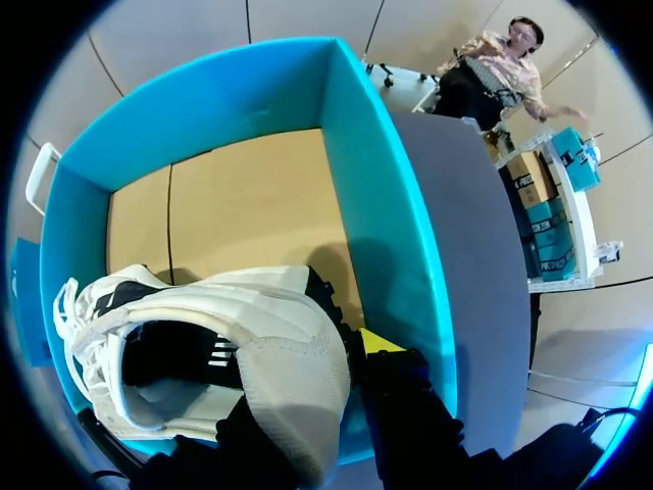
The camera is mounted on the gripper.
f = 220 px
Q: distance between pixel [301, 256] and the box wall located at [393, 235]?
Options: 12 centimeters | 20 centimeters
12 centimeters
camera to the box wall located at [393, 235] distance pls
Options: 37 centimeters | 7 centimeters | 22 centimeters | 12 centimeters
12 centimeters
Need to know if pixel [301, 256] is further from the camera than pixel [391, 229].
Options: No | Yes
Yes
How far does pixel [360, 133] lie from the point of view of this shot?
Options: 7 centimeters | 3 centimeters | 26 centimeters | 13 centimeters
13 centimeters
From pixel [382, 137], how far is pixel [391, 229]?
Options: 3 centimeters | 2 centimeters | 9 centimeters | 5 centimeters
5 centimeters
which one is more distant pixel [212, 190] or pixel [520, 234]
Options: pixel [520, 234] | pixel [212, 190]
pixel [520, 234]
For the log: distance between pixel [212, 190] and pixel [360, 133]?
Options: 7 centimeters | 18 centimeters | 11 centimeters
18 centimeters
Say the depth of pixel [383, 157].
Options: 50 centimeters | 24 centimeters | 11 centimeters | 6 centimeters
11 centimeters
